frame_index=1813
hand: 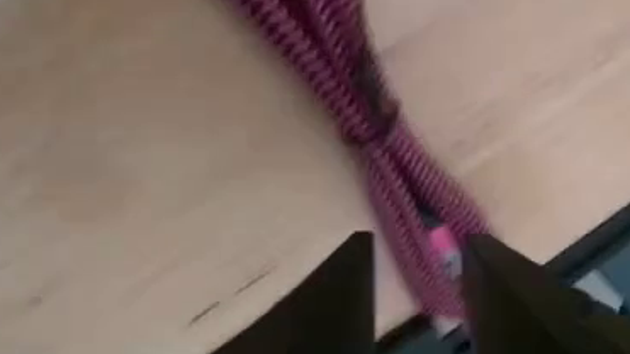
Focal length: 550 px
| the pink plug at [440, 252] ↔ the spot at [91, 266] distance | 88 millimeters |
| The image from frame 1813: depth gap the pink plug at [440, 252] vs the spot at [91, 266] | 20 millimeters |
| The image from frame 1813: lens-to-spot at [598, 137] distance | 167 millimeters |
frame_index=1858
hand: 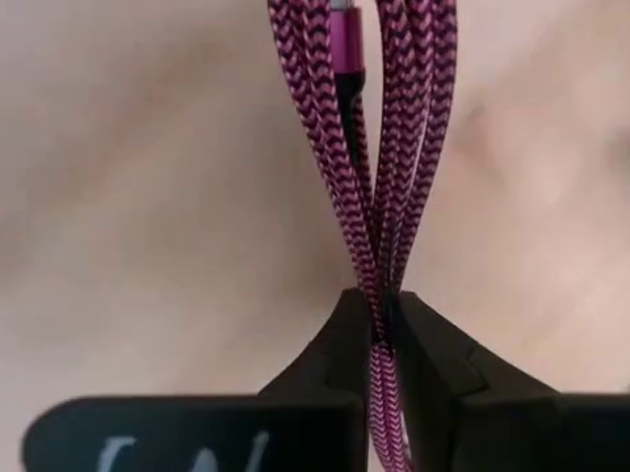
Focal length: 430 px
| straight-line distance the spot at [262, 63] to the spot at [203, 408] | 77 millimeters |
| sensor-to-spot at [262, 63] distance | 93 millimeters |
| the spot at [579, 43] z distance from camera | 115 millimeters |
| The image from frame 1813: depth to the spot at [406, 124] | 133 millimeters |
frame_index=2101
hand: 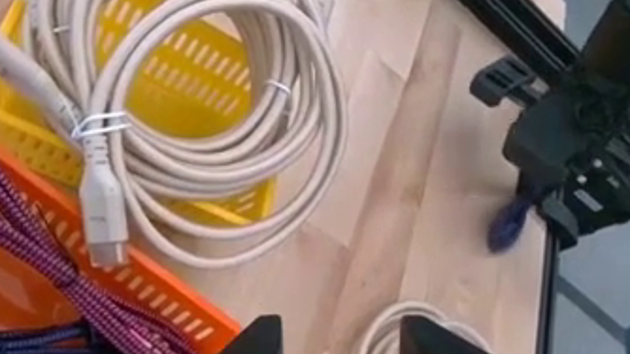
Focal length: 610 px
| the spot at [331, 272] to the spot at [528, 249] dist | 238 millimeters |
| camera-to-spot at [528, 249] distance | 561 millimeters |
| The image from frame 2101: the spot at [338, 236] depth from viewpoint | 429 millimeters |
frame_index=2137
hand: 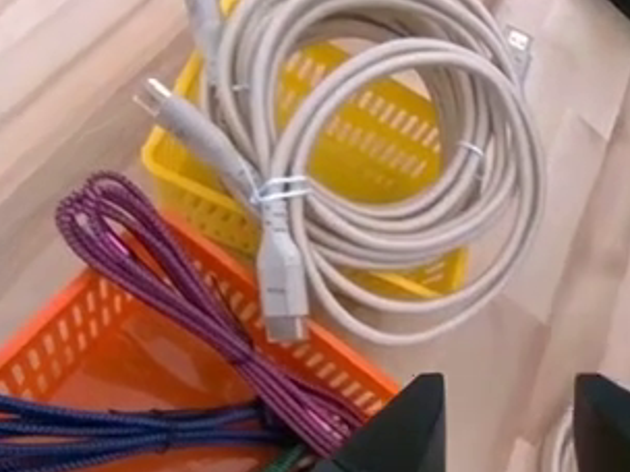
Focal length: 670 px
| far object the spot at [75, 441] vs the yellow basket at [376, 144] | the yellow basket at [376, 144] |
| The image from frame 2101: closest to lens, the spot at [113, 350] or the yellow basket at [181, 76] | the spot at [113, 350] |
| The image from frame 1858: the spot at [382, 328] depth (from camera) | 98 millimeters |
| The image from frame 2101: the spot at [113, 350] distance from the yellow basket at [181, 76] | 176 millimeters |
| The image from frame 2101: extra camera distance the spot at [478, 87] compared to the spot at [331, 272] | 128 millimeters |
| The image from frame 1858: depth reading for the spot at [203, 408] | 36 millimeters |
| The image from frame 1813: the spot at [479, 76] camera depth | 139 millimeters |
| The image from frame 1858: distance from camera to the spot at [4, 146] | 85 millimeters |
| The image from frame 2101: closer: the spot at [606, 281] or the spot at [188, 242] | the spot at [188, 242] |
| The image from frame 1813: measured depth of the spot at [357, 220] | 145 millimeters |
